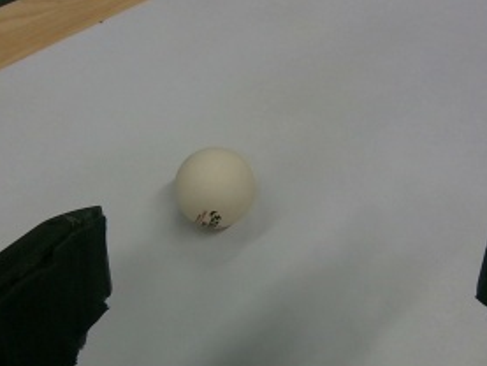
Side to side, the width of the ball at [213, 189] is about 0.040 m.
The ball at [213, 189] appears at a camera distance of 0.176 m.
